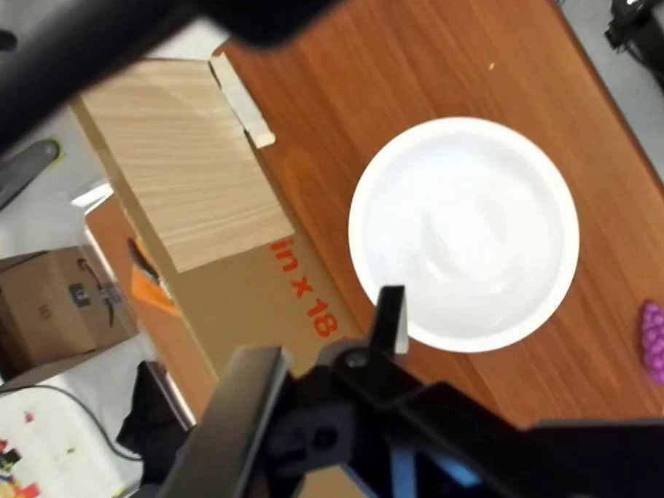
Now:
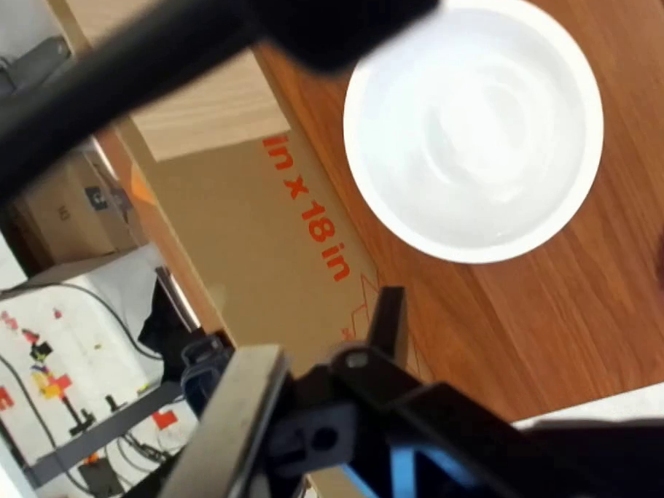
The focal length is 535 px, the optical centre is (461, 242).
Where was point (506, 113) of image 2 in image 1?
[492, 215]
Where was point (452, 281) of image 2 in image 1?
[450, 369]
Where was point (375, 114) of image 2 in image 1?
[376, 221]
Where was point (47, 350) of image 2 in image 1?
[14, 457]
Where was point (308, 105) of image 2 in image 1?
[311, 211]
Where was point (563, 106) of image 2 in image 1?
[542, 209]
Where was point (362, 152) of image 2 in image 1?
[366, 256]
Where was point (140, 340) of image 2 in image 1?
[118, 440]
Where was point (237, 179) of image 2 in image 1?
[250, 284]
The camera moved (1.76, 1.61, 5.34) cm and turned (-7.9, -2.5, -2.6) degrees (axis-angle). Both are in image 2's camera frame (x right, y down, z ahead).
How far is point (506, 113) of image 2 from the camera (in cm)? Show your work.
Same point in image 1: (492, 215)
Lens distortion: small
Corrected for the turn = (492, 215) rotated by (7.9, 2.5, 2.6) degrees = (519, 142)
Shift in y = 142 − 113 = 29 px
Pixels from centre = 142 − 242 = -100 px
Depth = (focal length × move down − pixels from centre × move ahead) ÷ shift = (535 × 1.61 − (-100) × 5.34) ÷ 29 = (861.35 − (-534)) ÷ 29 = 1395.35 ÷ 29 = 48.1 cm
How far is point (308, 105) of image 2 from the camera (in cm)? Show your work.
Same point in image 1: (311, 211)
Lens distortion: small
Corrected for the turn = (311, 211) rotated by (7.9, 2.5, 2.6) degrees = (337, 130)
Shift in x = 337 − 308 = 29 px
Pixels from centre = 337 − 461 = -124 px
Depth = (focal length × move right − pixels from centre × move ahead) ÷ shift = (535 × 1.76 − (-124) × 5.34) ÷ 29 = (941.6 − (-662.16)) ÷ 29 = 1603.76 ÷ 29 = 55.3 cm
